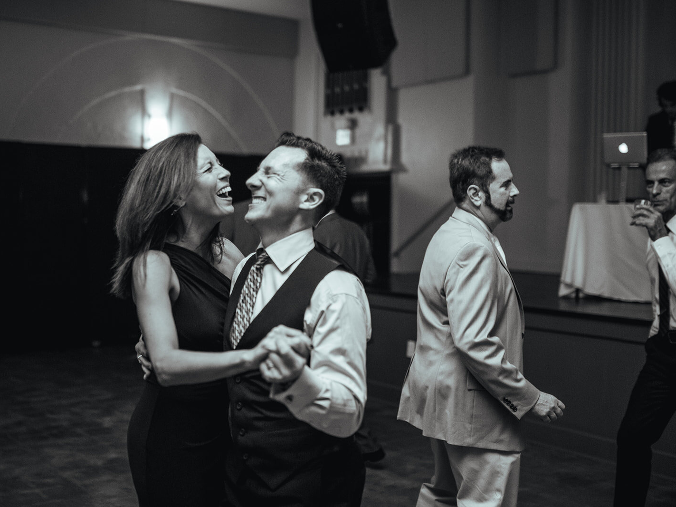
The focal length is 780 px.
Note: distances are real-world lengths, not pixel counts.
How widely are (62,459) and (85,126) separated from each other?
5.64 m

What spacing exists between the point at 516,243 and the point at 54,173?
5097mm

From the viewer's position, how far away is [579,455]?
4.63 m

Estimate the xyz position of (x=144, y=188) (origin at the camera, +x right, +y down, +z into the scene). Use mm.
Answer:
(-456, -152, 1833)

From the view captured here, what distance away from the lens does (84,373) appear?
7034mm

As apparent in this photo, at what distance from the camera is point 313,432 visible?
1.68 m

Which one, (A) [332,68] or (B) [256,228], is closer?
(B) [256,228]

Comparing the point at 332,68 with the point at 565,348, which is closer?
the point at 565,348

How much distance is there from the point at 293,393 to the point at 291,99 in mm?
9769

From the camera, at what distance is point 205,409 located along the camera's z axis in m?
1.87

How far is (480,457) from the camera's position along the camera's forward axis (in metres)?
2.41

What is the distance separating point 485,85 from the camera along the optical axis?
8.71 meters

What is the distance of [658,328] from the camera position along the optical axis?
10.3 ft

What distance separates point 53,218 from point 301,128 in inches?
149

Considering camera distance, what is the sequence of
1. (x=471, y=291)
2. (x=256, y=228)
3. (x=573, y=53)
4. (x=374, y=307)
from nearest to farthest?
(x=256, y=228)
(x=471, y=291)
(x=374, y=307)
(x=573, y=53)

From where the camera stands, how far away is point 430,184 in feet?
30.1

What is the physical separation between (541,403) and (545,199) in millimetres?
6461

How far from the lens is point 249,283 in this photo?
5.80 ft

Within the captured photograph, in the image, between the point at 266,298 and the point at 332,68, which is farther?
the point at 332,68

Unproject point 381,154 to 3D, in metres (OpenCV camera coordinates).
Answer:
(0.54, -1.22, 9.65)

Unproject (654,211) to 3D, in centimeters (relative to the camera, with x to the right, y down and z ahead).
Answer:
(122, -16, 301)

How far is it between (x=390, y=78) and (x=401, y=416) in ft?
24.4

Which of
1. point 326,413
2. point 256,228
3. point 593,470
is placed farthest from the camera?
point 593,470
